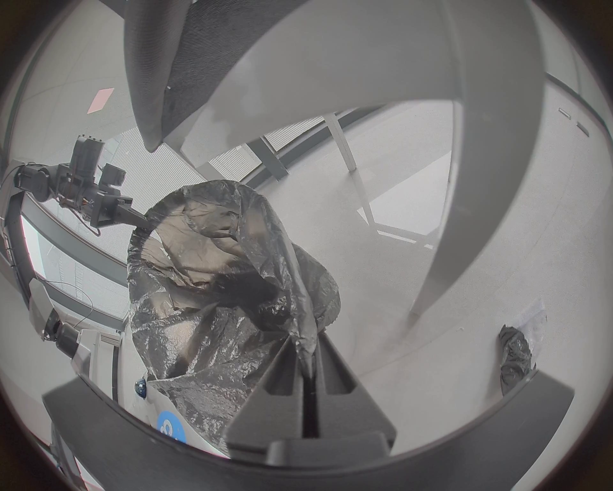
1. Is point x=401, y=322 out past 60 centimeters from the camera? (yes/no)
no
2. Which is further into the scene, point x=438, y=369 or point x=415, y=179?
point x=415, y=179
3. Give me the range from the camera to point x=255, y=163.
83.0 centimeters
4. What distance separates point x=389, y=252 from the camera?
36.1 centimeters
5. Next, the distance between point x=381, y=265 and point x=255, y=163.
81.9 centimeters
